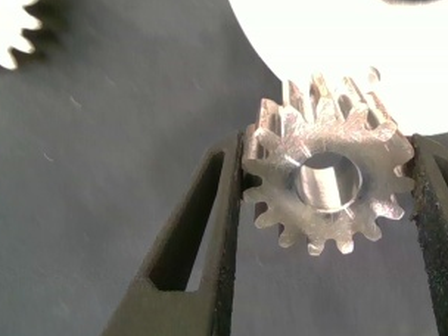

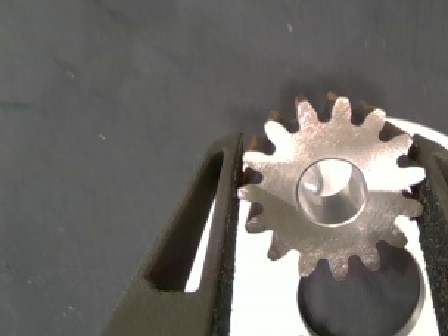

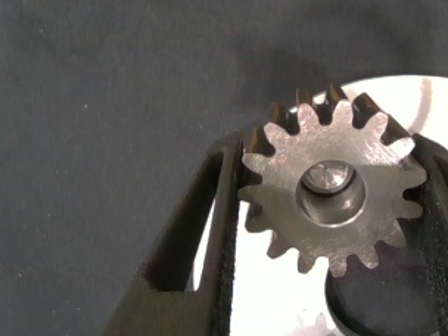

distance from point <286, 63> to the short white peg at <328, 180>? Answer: 0.048 m
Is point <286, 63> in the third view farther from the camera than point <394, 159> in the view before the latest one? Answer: yes
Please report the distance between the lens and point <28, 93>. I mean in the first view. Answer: 0.190 m
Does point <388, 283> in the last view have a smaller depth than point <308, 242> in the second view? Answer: no
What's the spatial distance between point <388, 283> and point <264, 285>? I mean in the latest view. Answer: 0.043 m
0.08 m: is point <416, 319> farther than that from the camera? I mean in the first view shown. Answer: yes
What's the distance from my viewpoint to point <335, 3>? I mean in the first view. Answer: 0.164 m
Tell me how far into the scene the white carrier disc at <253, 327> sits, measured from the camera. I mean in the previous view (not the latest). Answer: 0.189 m
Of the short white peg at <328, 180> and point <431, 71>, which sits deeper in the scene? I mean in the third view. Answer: point <431, 71>
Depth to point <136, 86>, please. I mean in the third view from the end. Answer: 0.186 m
